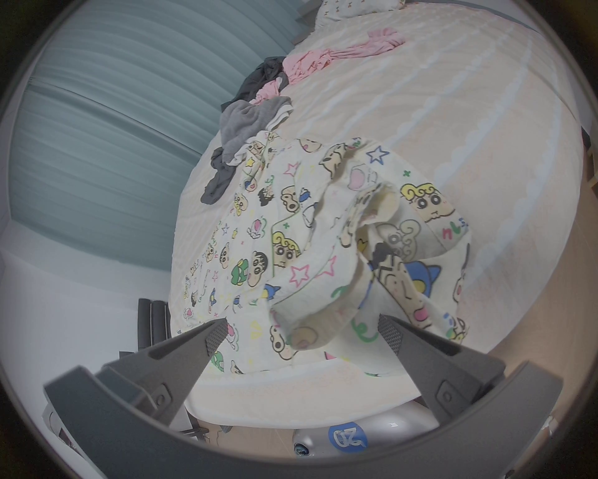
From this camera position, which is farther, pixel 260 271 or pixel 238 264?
pixel 238 264

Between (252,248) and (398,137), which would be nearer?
(398,137)

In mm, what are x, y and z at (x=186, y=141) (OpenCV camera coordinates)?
(-953, -832, 1065)

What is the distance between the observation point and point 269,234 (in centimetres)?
23.2

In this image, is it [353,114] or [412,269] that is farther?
[353,114]

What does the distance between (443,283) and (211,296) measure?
379 mm

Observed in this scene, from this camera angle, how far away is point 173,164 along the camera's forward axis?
1151 millimetres

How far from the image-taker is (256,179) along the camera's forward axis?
0.30 meters

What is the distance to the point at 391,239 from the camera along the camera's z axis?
0.13 m

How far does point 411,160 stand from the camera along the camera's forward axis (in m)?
0.14

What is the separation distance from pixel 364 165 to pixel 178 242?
0.87m

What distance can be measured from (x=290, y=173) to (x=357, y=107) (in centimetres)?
15.4

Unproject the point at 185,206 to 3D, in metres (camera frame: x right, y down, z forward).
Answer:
(-0.655, -0.195, 0.809)

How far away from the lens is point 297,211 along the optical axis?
205 mm

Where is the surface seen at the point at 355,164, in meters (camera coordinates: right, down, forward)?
(0.066, -0.087, 0.171)

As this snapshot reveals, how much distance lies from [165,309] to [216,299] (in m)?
2.08

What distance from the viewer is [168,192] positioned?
4.261 feet

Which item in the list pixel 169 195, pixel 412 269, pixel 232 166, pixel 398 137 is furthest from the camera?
pixel 169 195

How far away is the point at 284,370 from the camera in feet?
0.51

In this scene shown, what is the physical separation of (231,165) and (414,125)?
0.43 m

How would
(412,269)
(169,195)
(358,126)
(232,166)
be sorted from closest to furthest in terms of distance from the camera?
(412,269) < (358,126) < (232,166) < (169,195)

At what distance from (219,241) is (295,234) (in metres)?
0.23

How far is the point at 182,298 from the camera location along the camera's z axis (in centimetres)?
46.5
